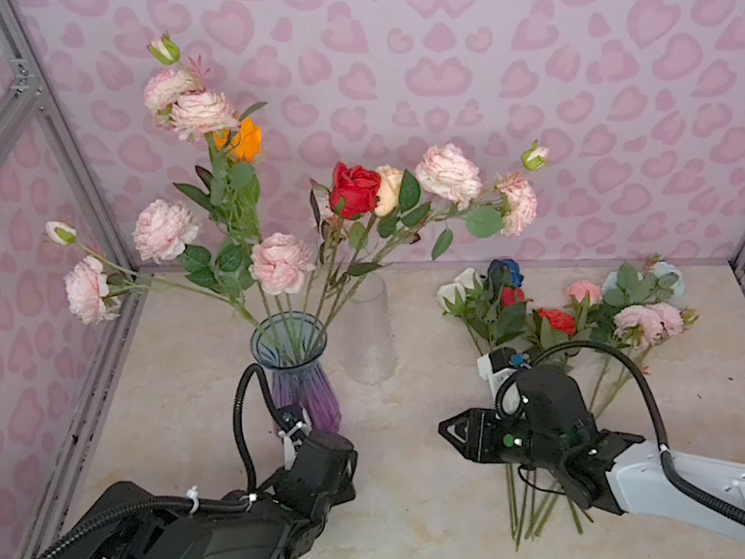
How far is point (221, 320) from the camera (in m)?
0.816
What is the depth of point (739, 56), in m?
0.960
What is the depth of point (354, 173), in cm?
69.2
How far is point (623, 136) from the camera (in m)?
1.065
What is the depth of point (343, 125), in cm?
104.5
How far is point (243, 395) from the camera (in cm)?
71.4
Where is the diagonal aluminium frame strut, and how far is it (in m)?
(15, 113), 0.885 m
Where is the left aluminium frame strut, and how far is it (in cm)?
(10, 8), 87.5 cm
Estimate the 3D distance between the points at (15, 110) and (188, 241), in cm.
38.0
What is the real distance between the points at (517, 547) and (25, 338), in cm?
78.5
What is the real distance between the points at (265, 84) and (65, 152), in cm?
34.6
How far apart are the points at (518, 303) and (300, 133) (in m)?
0.470
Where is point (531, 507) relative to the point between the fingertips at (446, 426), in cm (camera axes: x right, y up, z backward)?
12.3, -12.0, -2.7
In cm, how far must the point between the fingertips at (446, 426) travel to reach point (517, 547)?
19.2
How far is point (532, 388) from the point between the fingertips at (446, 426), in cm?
21.0
